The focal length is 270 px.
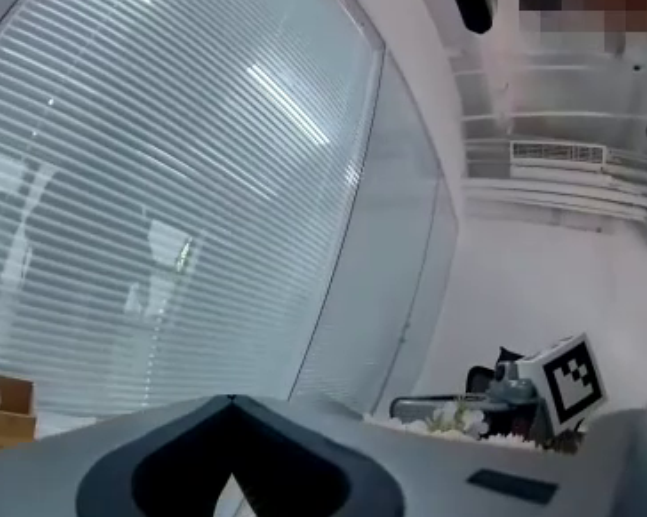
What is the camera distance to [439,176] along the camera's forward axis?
196.2 cm

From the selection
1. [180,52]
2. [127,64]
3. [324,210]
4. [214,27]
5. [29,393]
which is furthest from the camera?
[324,210]

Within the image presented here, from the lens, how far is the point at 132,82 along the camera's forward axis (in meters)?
0.36

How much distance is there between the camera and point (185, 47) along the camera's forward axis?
0.44 m

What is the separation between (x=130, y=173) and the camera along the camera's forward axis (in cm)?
39.0

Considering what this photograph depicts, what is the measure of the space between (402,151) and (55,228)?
1442 millimetres

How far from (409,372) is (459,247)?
51.57 inches

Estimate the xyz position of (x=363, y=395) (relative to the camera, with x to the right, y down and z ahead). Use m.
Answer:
(0.244, 0.720, 1.392)

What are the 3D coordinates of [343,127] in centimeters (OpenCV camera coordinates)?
(9.0, -45.9, 92.9)

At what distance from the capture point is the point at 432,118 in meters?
1.77

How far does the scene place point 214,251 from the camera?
1.853 feet

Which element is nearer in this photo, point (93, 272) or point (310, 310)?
point (93, 272)

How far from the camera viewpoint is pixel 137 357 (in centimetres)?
43.5

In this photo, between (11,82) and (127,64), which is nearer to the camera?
(11,82)

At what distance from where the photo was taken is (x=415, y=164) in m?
1.53

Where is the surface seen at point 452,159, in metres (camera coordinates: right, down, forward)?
(1.109, -0.815, 2.255)

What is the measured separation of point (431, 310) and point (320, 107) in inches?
72.73

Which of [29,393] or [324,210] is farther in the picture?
[324,210]

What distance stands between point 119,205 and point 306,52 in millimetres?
734

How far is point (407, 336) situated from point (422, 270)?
1.426 feet

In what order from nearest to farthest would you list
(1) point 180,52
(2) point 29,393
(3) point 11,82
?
(3) point 11,82 → (2) point 29,393 → (1) point 180,52

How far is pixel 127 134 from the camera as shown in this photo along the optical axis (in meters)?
0.37

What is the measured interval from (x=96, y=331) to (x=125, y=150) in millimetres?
352
